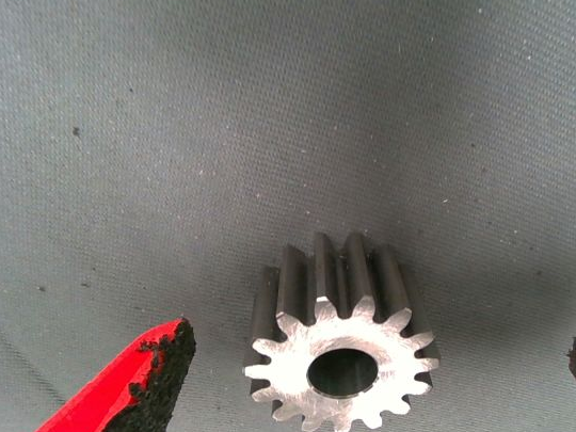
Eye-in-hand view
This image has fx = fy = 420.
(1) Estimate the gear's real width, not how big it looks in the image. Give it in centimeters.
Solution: 3.9
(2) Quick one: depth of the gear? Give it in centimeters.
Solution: 9.4
